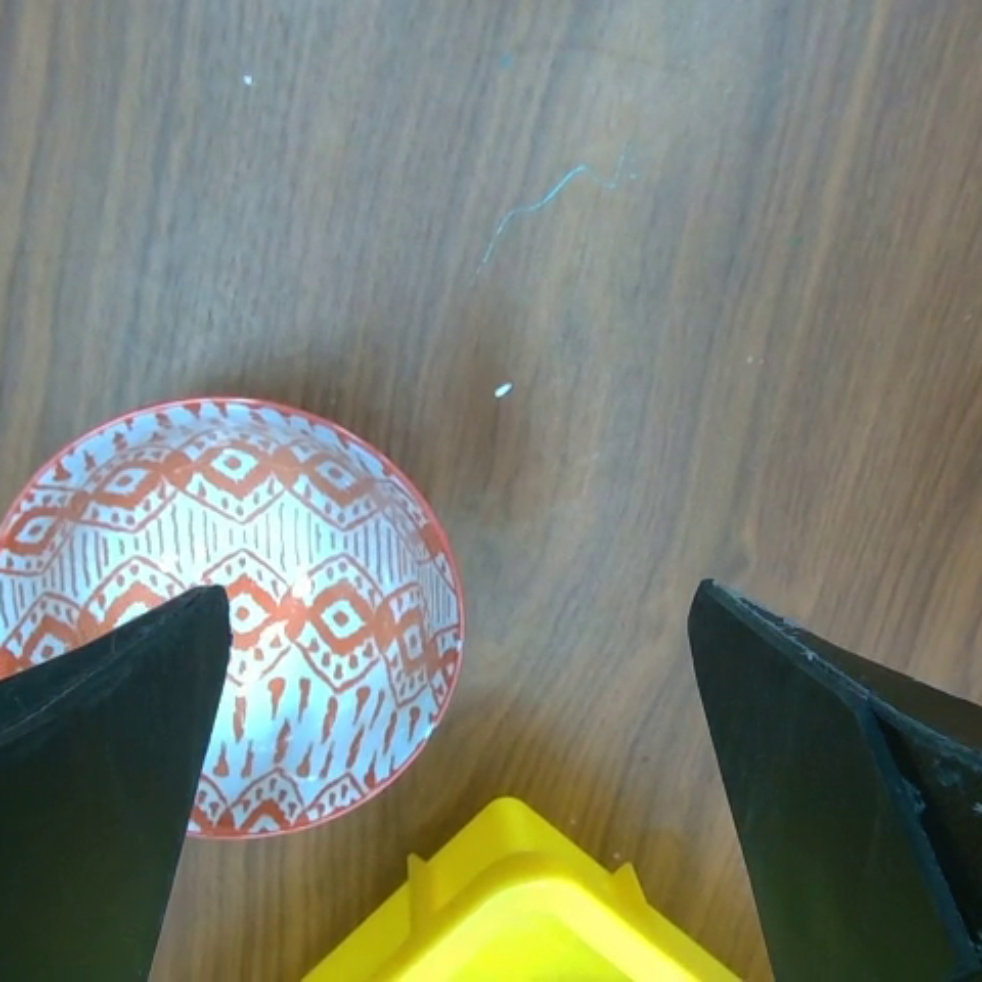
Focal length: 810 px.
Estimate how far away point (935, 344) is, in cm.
25.4
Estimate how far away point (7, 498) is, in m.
0.240
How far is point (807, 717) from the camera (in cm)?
9.8
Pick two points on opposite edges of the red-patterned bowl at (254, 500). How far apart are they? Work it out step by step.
Actual size ≈ 11.5 cm
Opposite edges: (54, 457), (417, 749)
Size in the image = √((417 - 54)² + (749 - 457)²) = 466 px
